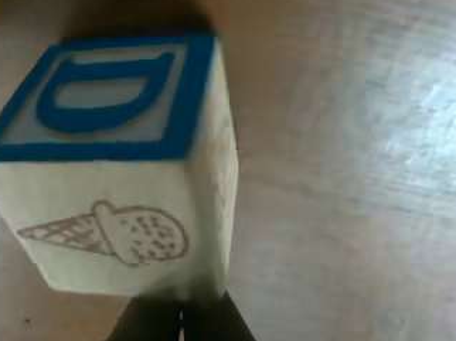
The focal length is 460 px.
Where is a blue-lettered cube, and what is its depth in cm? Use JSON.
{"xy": [106, 153], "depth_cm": 5.4}
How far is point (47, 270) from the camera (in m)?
0.07
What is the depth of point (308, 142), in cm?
8.4
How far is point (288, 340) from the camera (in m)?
0.13
